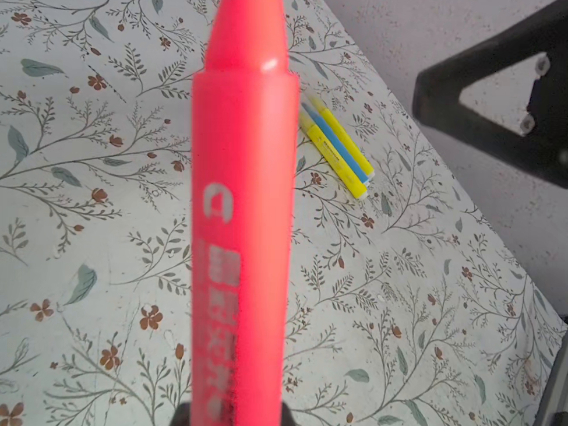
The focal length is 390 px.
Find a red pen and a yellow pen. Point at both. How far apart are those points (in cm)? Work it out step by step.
Red pen: pixel (246, 87), depth ≈ 4.9 cm
Yellow pen: pixel (316, 102), depth ≈ 50.7 cm
Difference in the image plane ≈ 14.7 cm
Depth difference = 50.7 − 4.9 = 45.8 cm
Total distance = √(difference in the image plane² + depth difference²) = √(14.7² + 45.8²) = 48.1 cm
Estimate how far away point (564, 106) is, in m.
0.141
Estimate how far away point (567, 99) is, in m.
0.140
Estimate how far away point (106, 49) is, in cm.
37.5
